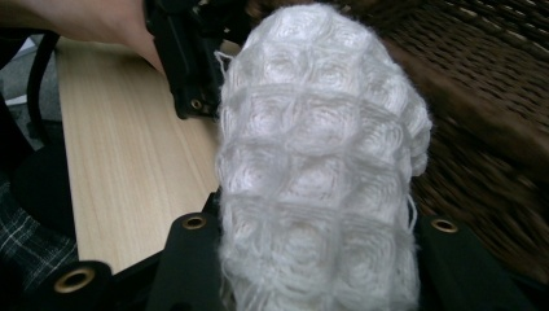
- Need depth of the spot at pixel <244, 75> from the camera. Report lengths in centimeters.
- 7.4 cm
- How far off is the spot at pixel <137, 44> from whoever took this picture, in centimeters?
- 18.1 cm
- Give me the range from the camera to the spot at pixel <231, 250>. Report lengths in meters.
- 0.064 m
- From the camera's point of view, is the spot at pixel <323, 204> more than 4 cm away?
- yep
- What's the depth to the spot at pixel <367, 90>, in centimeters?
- 6.8 cm
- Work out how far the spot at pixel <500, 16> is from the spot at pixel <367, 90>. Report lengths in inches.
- 13.3 in
